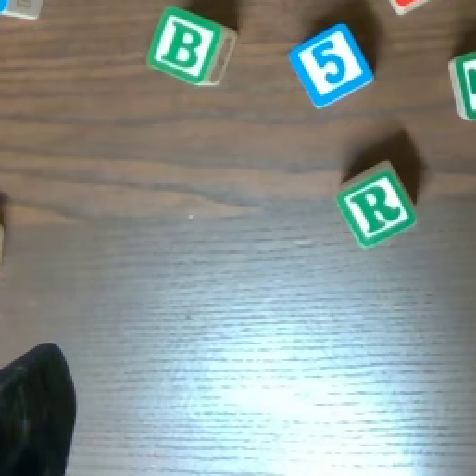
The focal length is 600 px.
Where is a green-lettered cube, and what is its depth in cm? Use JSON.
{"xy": [193, 43], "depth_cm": 28.3}
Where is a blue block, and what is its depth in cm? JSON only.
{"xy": [328, 62], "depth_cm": 27.8}
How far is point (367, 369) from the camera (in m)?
0.326
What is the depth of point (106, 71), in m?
0.320
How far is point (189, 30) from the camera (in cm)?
28.3
